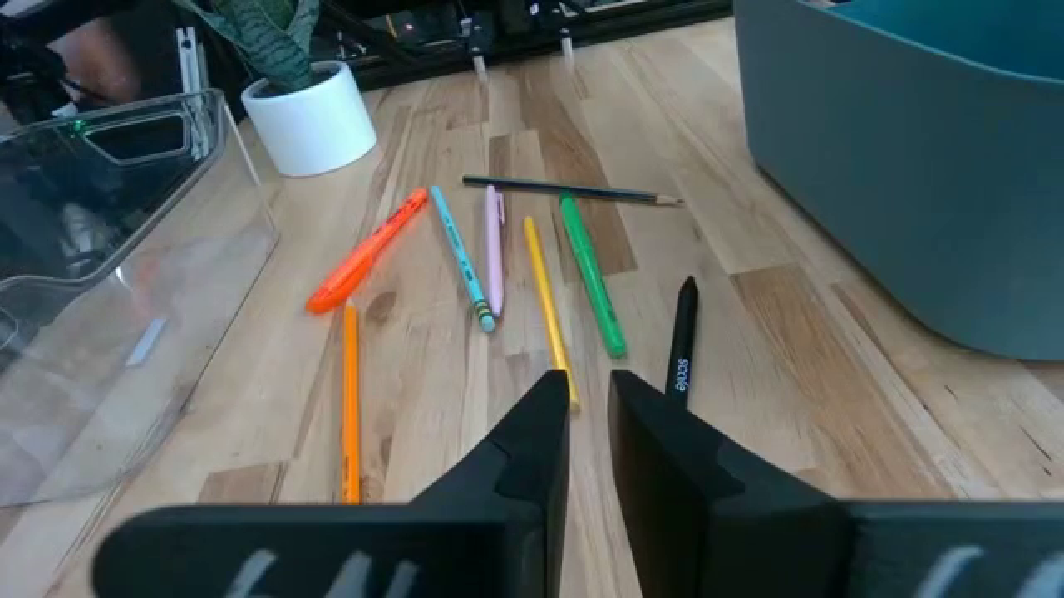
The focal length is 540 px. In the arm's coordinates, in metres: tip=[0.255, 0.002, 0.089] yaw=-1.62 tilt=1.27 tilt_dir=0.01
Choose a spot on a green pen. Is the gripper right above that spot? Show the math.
Green pen: at (591, 274)
Where the gripper would land: below the picture
Gap right in the picture: about 0.000 m
Gap up in the picture: about 0.171 m
Picture right, in the arm's axes = (cos(yaw), sin(yaw)) = (cos(-1.62), sin(-1.62)) = (-0.049, -0.999)
Picture up, in the arm's axes = (-sin(yaw), cos(yaw)) = (0.999, -0.049)
Move = gap right * picture right + gap up * picture up = 0.000 * (-0.049, -0.999) + 0.171 * (0.999, -0.049) = (0.171, -0.008) m
New position = tip + move = (0.255, 0.002) + (0.171, -0.008) = (0.426, -0.006) m
Length of the move = sqrt(0.171^2 + (-0.008)^2) = 0.171 m
Lined up (within 0.02 m)? 0.171 >= 0.02, so no
